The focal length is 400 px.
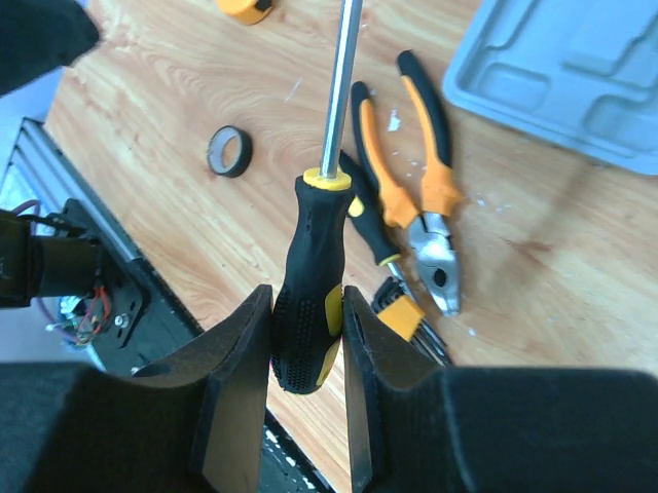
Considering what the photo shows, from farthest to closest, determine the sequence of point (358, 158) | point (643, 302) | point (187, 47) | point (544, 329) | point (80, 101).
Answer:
1. point (80, 101)
2. point (187, 47)
3. point (358, 158)
4. point (544, 329)
5. point (643, 302)

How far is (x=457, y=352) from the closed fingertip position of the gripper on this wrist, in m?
0.125

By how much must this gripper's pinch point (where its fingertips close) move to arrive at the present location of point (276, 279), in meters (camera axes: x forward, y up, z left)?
(0.158, -0.008, 0.032)

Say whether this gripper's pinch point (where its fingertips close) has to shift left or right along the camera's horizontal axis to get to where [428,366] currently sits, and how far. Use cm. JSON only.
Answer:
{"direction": "right", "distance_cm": 2.6}

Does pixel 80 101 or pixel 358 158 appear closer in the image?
pixel 358 158

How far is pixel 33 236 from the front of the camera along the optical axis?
38.0 cm

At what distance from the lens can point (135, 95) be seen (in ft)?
1.408

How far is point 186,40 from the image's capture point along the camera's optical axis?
0.388 metres

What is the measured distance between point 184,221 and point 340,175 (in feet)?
0.939

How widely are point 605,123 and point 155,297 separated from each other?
0.371m

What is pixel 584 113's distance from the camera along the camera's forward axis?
7.76 inches

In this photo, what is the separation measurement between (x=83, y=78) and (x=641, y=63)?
0.559 m

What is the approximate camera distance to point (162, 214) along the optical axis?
0.389 m

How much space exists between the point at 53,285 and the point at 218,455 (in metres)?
0.401

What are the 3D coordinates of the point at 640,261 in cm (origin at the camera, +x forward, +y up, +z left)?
(18.9, -0.8, -15.0)

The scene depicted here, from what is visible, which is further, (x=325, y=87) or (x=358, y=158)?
(x=325, y=87)

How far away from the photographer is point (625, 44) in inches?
7.19

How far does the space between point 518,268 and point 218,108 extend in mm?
279

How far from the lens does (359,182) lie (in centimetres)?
25.1

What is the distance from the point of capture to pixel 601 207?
0.650ft

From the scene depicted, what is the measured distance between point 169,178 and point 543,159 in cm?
32.1

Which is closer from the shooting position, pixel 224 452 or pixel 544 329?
pixel 224 452

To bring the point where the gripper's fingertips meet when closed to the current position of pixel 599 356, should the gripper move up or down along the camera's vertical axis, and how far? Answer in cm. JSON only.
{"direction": "down", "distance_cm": 3.6}

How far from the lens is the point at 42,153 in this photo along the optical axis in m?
0.536

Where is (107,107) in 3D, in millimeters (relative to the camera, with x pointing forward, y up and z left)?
(459, 158, 253)

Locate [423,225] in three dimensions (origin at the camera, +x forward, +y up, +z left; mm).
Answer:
(231, 11, -56)

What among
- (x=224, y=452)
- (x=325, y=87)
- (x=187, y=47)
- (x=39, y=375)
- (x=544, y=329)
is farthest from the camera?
(x=187, y=47)
